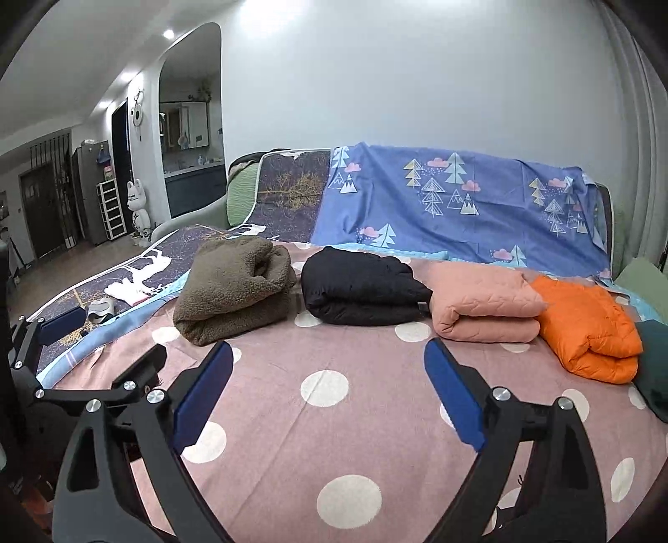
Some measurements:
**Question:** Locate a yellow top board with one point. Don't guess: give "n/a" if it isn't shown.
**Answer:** n/a

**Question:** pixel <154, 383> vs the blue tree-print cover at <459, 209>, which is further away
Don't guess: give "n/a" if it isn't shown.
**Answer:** blue tree-print cover at <459, 209>

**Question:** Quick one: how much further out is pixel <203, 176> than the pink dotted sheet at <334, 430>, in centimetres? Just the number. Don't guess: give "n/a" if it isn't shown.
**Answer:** 243.9

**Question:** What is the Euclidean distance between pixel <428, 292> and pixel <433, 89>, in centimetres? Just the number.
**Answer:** 110.6

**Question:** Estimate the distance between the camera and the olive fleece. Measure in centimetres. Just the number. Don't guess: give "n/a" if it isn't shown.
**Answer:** 44.4

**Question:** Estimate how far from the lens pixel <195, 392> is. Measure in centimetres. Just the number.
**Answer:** 8.5

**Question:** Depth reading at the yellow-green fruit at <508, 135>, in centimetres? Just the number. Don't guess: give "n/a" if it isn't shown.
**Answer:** n/a

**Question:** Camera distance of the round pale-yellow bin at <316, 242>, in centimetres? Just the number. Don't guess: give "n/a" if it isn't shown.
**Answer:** n/a

